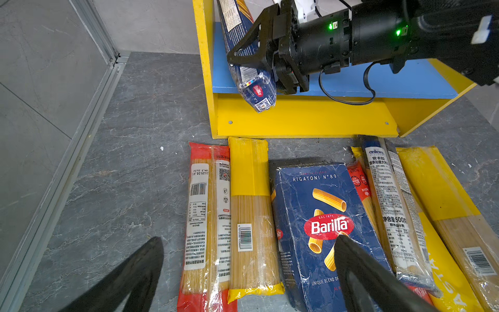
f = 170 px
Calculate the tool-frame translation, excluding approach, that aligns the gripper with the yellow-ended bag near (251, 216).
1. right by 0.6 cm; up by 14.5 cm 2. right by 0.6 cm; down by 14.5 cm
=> 2. right by 0.6 cm; down by 14.5 cm
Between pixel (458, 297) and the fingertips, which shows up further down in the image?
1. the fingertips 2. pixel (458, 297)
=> 2. pixel (458, 297)
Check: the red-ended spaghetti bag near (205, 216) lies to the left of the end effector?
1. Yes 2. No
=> 1. Yes
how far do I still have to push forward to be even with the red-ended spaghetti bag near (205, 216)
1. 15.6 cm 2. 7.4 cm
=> 1. 15.6 cm
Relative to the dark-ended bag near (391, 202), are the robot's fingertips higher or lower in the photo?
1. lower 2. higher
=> 1. lower
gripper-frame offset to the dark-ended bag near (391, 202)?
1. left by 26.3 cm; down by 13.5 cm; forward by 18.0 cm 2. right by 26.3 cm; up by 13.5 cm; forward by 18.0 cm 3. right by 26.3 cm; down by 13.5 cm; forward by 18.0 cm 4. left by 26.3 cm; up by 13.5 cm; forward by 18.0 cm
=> 3. right by 26.3 cm; down by 13.5 cm; forward by 18.0 cm
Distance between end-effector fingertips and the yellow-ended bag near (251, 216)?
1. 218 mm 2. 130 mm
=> 1. 218 mm
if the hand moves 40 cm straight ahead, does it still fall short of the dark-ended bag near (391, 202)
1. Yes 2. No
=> 2. No
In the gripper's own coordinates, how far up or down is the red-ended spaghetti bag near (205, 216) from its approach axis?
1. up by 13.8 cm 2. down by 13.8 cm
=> 2. down by 13.8 cm
